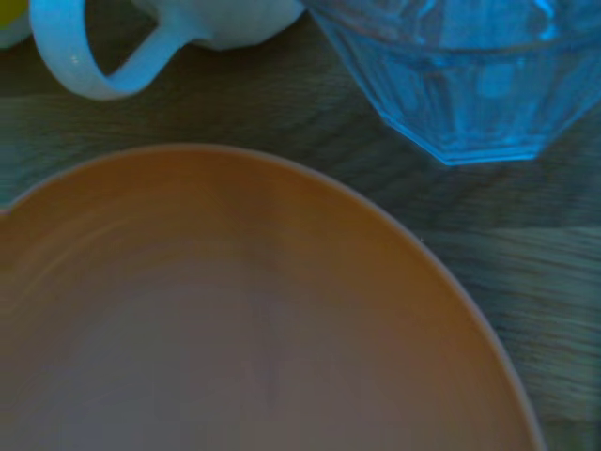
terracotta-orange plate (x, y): 245,319
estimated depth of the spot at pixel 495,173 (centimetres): 16
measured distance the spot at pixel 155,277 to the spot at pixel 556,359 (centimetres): 12
